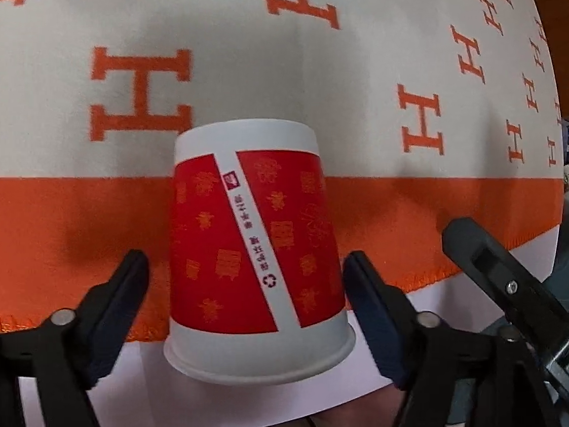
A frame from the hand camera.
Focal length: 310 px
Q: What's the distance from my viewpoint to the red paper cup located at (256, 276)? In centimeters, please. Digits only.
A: 8.2
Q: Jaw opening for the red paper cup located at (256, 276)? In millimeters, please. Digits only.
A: 53
